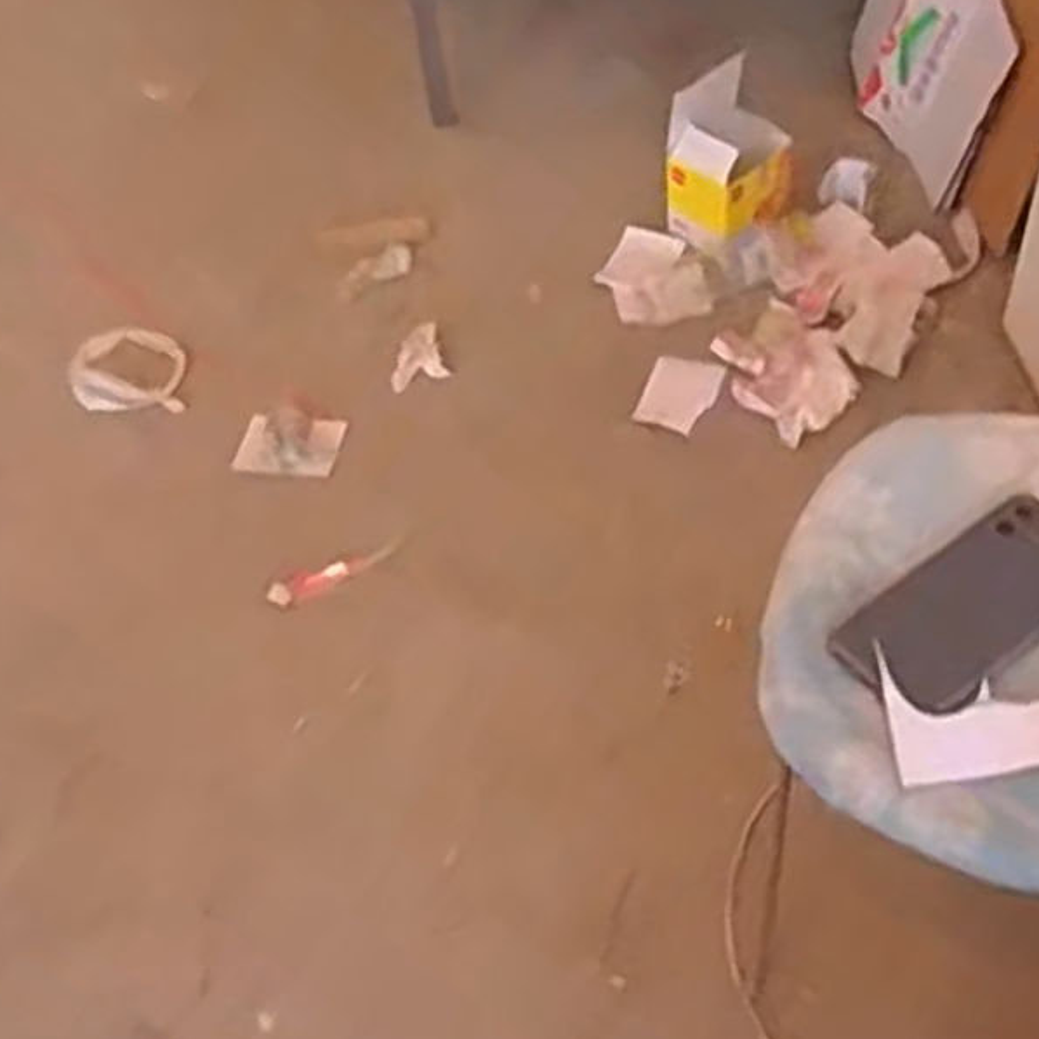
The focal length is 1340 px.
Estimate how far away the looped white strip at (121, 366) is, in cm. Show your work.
Opposite edges: (68, 371), (188, 371)
Real span ≈ 13.6 cm
Apparent span = 188 - 68 = 120 px
Depth = focal length · real span / apparent span = 1340 · 13.6 / 120 = 151.9 cm
